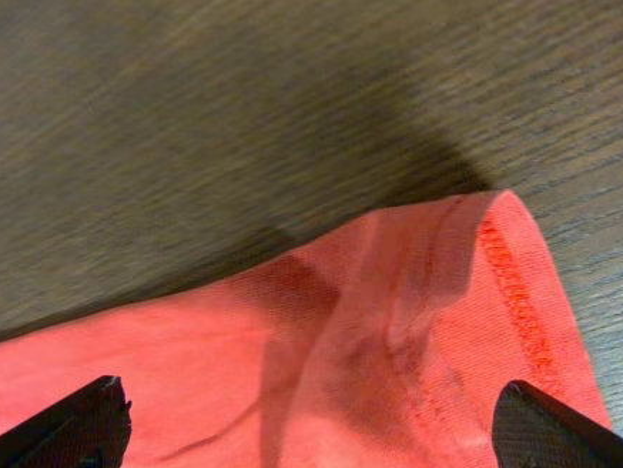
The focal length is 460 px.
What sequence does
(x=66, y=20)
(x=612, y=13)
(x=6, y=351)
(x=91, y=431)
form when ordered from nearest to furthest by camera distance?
(x=91, y=431) < (x=612, y=13) < (x=66, y=20) < (x=6, y=351)

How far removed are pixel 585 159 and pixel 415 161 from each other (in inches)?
1.59

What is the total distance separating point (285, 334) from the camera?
0.14m

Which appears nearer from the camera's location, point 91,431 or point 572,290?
point 91,431

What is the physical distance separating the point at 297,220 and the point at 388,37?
54 mm

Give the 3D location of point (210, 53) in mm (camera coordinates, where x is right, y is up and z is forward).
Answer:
(-29, 52, 132)

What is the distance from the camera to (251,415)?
143mm

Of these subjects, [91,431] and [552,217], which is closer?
[91,431]

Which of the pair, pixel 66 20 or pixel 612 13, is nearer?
pixel 612 13

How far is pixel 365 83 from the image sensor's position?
0.402ft

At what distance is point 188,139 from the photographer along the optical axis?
137mm

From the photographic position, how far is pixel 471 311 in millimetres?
121

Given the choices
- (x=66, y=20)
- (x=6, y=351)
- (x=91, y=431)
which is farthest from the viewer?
(x=6, y=351)

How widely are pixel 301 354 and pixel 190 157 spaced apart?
67 millimetres

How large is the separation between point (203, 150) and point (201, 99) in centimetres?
1.5

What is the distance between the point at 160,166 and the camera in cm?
14.1

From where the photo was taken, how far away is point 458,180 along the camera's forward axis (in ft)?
0.39

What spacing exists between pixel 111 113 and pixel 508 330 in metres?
0.13

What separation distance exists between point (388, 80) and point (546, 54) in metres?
0.04

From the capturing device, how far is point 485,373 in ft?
0.40

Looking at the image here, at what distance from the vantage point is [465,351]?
123 mm

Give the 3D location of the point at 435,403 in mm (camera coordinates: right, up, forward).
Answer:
(33, -45, 123)

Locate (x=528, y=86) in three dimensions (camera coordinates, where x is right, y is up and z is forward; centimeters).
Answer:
(5.3, 3.6, 11.3)
